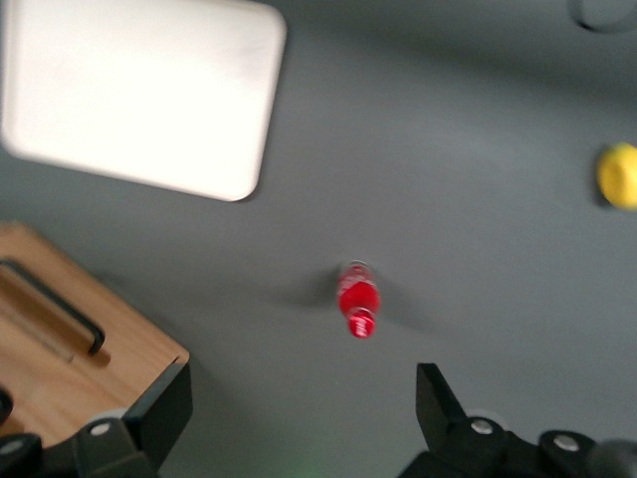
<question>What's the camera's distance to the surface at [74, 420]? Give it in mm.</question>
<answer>399</answer>
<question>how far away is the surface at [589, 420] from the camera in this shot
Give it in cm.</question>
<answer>63.5</answer>
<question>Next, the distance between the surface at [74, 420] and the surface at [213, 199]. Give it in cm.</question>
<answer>32.4</answer>
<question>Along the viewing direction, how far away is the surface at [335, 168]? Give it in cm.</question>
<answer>56.7</answer>
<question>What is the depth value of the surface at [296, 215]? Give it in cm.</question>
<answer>58.2</answer>
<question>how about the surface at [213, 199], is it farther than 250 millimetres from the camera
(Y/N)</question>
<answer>Y</answer>
